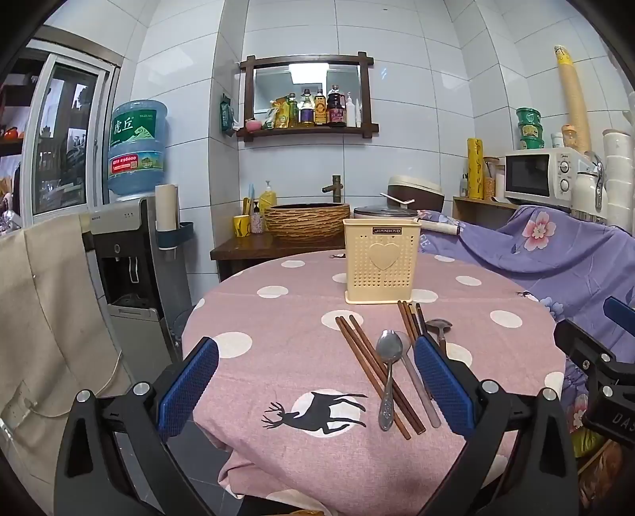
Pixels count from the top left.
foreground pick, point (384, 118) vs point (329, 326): point (329, 326)
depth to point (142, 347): 80.9 cm
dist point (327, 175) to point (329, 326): 108.4 cm
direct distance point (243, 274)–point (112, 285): 66.5 cm
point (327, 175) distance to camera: 128.8 cm
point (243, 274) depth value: 64.5 cm
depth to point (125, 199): 69.8 cm
